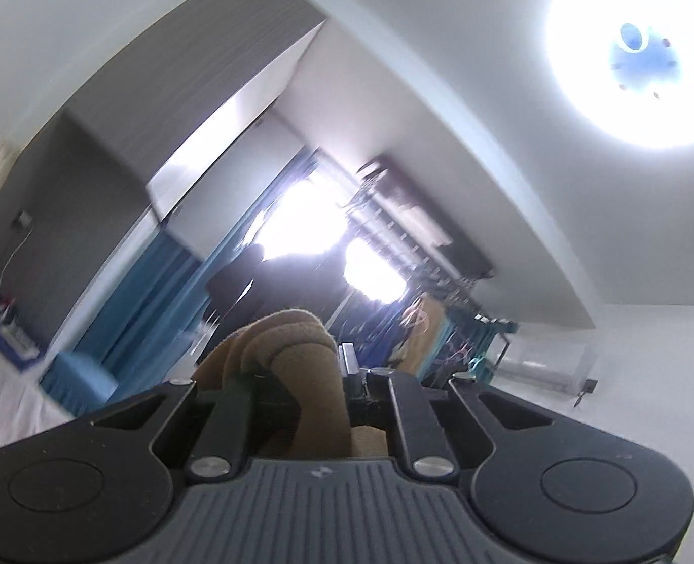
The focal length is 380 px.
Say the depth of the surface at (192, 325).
Somewhere near 2.210 metres.

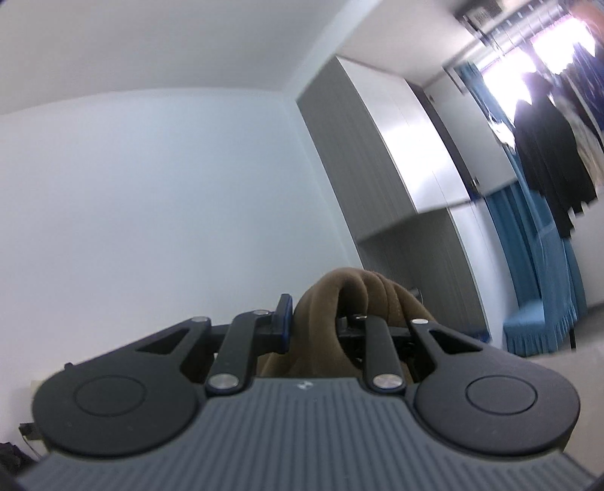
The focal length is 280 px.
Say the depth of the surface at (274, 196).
Somewhere near 1.581 metres.

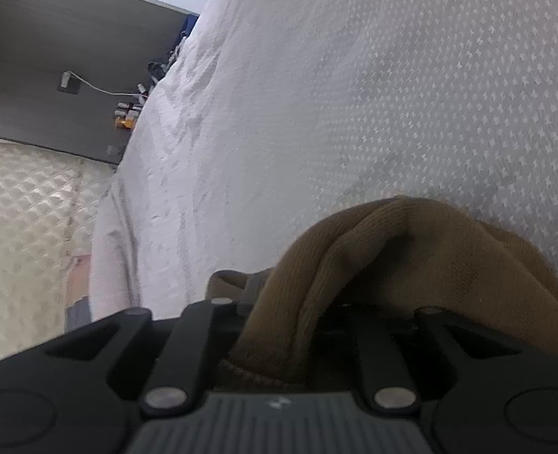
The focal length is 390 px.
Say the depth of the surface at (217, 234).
Somewhere near 0.466 metres.

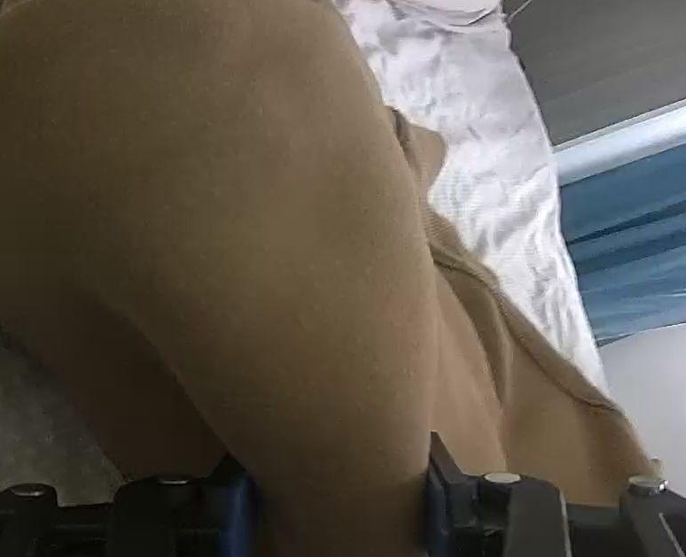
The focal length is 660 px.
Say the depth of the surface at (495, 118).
Somewhere near 0.849 metres.

